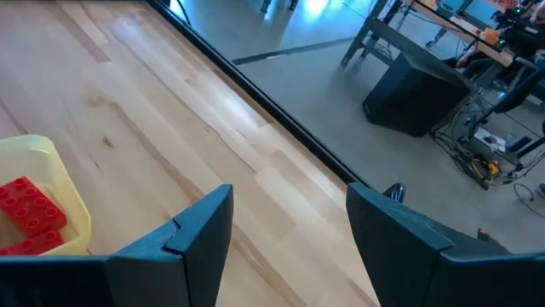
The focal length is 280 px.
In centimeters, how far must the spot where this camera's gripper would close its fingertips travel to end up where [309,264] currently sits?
28.2

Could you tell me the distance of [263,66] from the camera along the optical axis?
2.35m

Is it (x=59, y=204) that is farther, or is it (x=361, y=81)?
(x=361, y=81)

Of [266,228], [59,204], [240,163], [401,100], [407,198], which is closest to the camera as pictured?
[59,204]

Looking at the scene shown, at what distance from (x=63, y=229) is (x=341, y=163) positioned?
40.6cm

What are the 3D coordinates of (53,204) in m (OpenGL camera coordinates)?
(-0.216, -0.052, -0.275)

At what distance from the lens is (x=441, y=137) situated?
260.6 centimetres

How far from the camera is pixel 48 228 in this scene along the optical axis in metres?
0.26

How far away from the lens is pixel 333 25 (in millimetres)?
3719

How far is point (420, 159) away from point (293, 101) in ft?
3.75

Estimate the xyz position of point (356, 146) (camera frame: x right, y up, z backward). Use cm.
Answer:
(62.9, 4.4, -205.6)

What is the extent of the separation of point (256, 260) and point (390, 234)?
283 mm

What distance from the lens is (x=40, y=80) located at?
0.39 meters

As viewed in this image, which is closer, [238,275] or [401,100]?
[238,275]

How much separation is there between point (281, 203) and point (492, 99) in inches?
127.07

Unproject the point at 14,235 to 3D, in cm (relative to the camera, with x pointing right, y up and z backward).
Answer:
(-24.2, -7.9, -26.1)

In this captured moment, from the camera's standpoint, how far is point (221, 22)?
2614 millimetres

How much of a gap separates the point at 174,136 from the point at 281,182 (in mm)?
176

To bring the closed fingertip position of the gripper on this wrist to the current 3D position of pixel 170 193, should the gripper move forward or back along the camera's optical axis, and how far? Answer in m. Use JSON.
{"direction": "forward", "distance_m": 0.245}

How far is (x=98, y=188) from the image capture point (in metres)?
0.32

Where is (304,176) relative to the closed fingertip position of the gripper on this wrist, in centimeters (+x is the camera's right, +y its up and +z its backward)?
(4.5, -2.2, -35.2)

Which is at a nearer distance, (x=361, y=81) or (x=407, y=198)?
(x=407, y=198)

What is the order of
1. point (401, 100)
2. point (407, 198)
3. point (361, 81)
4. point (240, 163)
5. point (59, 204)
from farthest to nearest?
point (361, 81), point (401, 100), point (407, 198), point (240, 163), point (59, 204)

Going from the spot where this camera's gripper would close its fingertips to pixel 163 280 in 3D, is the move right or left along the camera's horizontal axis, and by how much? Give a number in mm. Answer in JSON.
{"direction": "left", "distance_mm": 29}

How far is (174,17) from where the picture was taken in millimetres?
633

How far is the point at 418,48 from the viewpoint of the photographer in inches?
89.55

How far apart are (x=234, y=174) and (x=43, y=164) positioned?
0.22 meters
